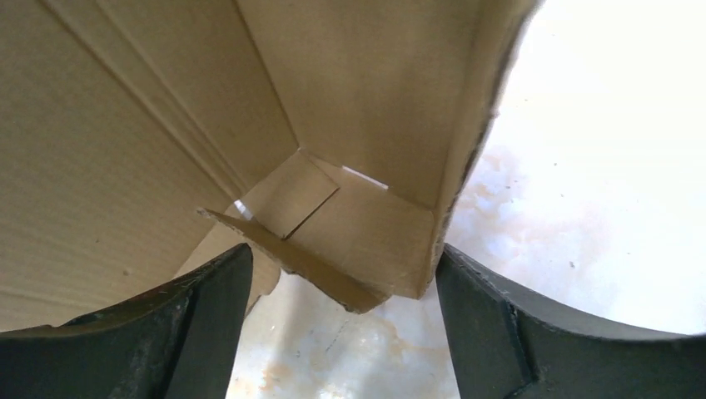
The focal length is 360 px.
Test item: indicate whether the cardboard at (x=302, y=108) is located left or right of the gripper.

left

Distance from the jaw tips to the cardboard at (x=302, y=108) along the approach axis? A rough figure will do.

6 centimeters

